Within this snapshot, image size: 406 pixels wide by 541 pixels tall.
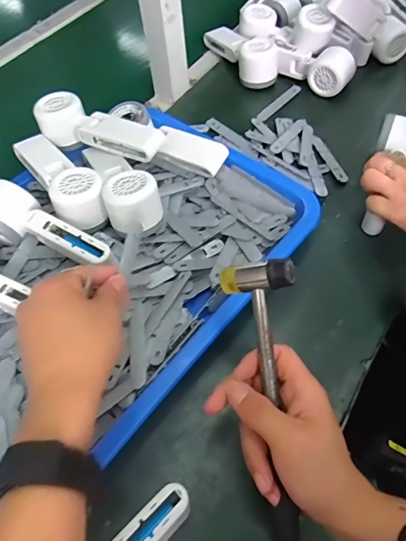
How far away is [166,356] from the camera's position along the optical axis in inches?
15.90

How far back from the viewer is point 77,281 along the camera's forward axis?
32.8 centimetres

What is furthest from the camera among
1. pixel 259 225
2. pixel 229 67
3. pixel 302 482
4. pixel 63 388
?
pixel 229 67

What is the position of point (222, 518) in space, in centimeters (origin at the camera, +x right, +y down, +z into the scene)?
(1.6, 20.2, 35.0)

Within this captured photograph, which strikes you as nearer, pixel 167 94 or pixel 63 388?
pixel 63 388

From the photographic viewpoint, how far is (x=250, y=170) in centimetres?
51.8

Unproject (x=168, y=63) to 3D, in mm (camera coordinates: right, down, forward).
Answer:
(-50, -298, 604)

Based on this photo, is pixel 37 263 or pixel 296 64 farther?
pixel 296 64

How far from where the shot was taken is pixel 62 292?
30.8 centimetres

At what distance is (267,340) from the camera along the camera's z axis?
0.34 metres

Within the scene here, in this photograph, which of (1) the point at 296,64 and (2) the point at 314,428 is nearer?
(2) the point at 314,428

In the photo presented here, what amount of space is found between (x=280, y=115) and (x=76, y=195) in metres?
0.35

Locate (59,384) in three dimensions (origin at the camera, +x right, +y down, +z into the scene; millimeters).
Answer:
(-87, 69, 257)

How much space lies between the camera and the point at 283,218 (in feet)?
1.61

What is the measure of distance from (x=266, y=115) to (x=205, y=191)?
7.60 inches

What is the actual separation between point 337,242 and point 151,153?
0.785ft

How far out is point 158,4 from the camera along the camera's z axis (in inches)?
21.10

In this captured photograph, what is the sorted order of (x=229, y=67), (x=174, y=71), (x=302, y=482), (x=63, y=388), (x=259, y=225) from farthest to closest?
(x=229, y=67), (x=174, y=71), (x=259, y=225), (x=302, y=482), (x=63, y=388)

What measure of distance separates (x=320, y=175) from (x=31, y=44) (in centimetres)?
65.3

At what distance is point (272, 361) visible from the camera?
13.21 inches

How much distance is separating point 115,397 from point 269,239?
23.0 centimetres

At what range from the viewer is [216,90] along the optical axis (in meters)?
0.67

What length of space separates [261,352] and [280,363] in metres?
0.02
